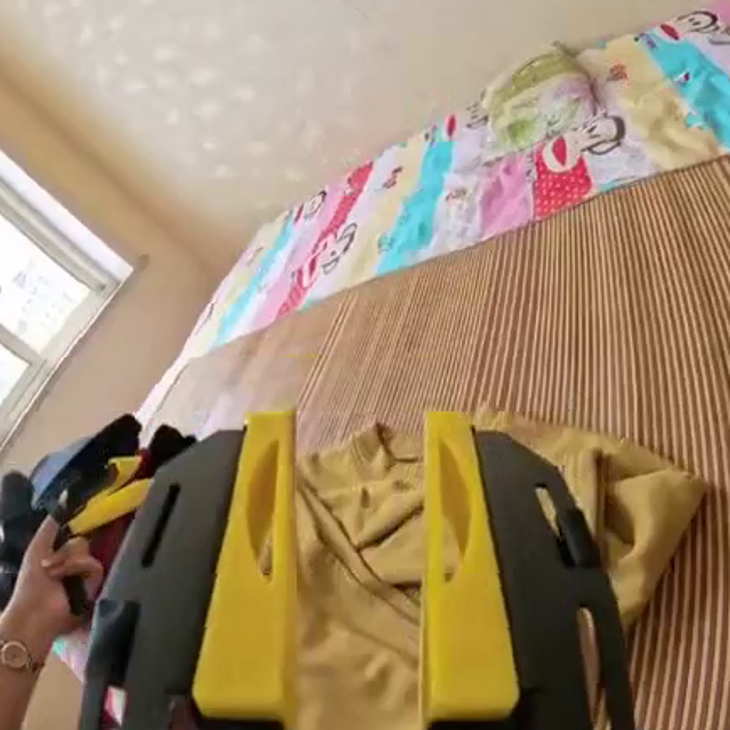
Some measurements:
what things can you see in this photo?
a bed with a striped mat, a cartoon-print cover, a mustard garment, a pile of dark clothes, a window, a hand with a watch, and gripper jaws
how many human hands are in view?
one
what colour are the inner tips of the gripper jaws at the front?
yellow
Report the depth value at the spot at pixel [552, 439]. Reply in plain English.
Its depth is about 18.4 inches.
What distance is the spot seen at [646, 509] from the camera at? Reply in plain English.
Looks like 12.6 inches.
